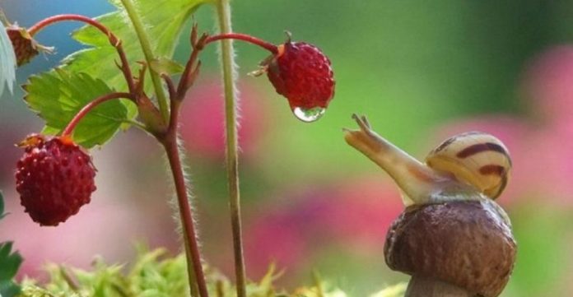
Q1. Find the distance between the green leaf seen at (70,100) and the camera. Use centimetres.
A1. 24.7

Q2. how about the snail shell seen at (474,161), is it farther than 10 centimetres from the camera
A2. yes

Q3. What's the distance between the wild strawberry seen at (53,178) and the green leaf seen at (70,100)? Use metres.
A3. 0.028

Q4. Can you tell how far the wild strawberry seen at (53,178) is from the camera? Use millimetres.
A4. 221

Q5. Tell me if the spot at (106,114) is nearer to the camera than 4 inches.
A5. no

